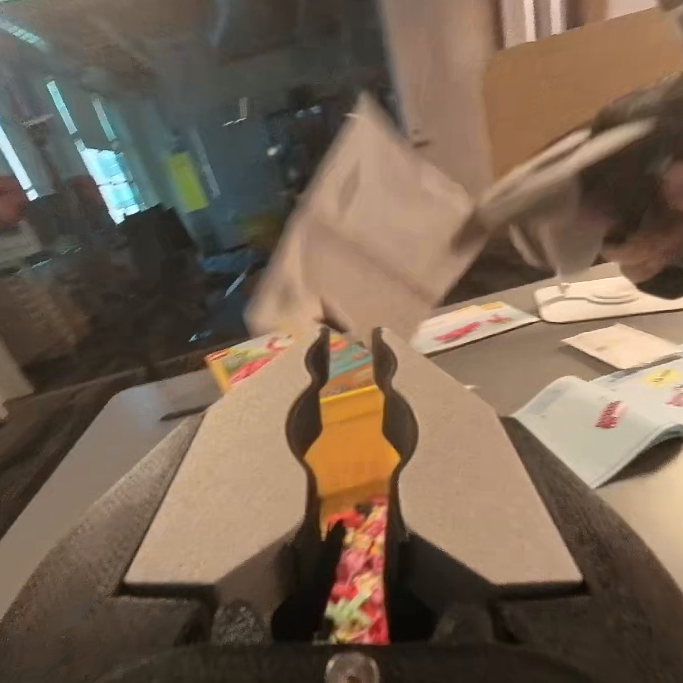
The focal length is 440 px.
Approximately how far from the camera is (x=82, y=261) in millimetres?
4148

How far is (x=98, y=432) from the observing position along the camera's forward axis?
0.709 m

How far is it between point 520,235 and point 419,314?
76 millimetres

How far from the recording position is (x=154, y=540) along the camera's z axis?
6.8cm

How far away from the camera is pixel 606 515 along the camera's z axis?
0.231 feet

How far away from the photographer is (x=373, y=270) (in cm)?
23.8

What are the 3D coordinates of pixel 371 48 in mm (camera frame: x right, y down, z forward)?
(269, -2441, 3969)

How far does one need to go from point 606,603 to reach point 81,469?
0.699 metres

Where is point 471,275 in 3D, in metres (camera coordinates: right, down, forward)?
(0.953, -0.461, 3.243)

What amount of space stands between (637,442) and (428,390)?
1.231 feet

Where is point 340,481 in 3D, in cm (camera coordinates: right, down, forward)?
(0.0, 14.3, 43.7)

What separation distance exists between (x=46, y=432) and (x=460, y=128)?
3.967 m

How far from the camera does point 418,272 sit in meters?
0.244

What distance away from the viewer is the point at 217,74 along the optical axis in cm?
471.2

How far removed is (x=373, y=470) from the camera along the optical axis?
1.427ft

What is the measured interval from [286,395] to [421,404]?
0.101 ft

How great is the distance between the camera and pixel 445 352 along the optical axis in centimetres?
67.4

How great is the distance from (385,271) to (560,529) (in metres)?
0.184
